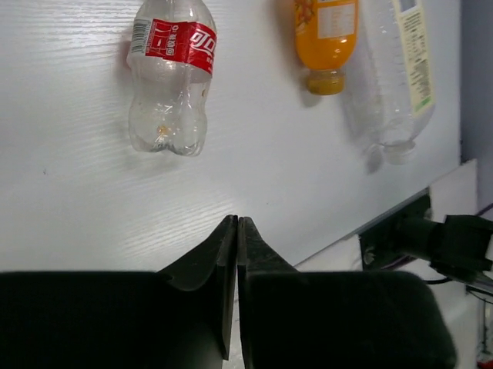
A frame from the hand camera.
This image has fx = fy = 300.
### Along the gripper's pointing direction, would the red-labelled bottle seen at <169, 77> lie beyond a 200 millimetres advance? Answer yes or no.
No

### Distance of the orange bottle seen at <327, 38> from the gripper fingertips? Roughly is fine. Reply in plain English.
Right now, the orange bottle seen at <327, 38> is 231 millimetres from the gripper tips.

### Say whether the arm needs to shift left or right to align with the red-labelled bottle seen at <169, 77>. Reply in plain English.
To grasp the red-labelled bottle seen at <169, 77>, the jaws have to slide left.

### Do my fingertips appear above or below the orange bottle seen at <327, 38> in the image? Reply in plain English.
In the image, the fingertips are below the orange bottle seen at <327, 38>.

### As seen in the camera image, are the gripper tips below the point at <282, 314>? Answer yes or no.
No.

